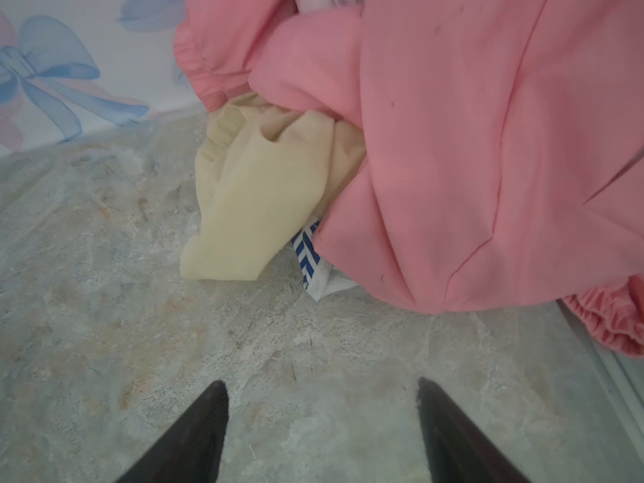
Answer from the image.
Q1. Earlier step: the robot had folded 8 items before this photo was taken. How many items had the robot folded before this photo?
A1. 8 items

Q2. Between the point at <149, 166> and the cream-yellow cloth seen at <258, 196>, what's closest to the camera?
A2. The cream-yellow cloth seen at <258, 196>

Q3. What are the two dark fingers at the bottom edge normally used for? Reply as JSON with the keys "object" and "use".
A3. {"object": "gripper fingers", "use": "grasping and holding things"}

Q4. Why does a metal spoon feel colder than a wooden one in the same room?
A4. Metal conducts heat away from your hand faster than wood does.

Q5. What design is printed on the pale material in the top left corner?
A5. A blue ribbon bow

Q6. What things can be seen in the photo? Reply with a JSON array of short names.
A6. ["pink cloth", "cream cloth", "blue and white patterned item", "white surface with a bow print", "mottled grey surface", "dark gripper fingers"]

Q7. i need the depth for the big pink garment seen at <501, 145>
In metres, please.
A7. 0.136 m

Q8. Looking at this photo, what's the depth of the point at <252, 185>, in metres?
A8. 0.179 m

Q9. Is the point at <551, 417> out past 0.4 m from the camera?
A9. No

